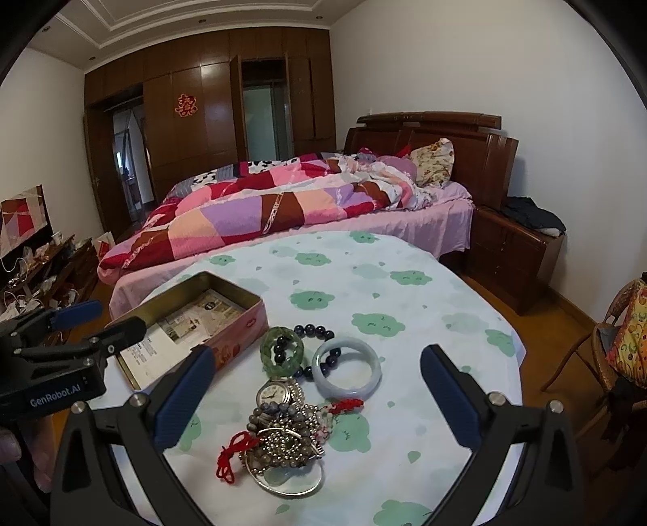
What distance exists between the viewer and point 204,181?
171.1 cm

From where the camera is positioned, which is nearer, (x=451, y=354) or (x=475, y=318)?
(x=451, y=354)

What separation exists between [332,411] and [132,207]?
4646mm

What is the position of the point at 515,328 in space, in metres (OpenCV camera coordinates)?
(1.074, 0.279, 0.986)

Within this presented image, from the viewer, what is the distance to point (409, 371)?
0.790ft

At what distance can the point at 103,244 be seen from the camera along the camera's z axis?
2078mm

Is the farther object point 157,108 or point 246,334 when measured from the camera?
point 157,108

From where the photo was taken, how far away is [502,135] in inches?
41.28

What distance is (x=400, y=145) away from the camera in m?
1.819

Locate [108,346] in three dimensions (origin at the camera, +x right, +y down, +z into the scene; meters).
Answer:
(-0.124, 0.042, 0.105)

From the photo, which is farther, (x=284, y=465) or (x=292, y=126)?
(x=292, y=126)

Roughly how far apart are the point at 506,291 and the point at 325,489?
145.0cm

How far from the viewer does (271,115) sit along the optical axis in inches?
133.38

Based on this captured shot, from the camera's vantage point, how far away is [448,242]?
1.231 metres

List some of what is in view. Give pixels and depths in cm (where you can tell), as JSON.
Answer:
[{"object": "green bangle", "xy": [282, 352]}, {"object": "open pink tin box", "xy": [242, 328], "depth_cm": 28.0}, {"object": "dark bead bracelet", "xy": [316, 330]}, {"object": "wooden nightstand", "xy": [514, 251], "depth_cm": 100.5}, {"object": "cluttered shelf", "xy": [44, 263]}, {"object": "wicker chair", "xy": [598, 356]}]

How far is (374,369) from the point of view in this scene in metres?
0.239

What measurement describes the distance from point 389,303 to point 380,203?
3.020 ft

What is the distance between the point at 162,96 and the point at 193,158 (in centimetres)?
103.0
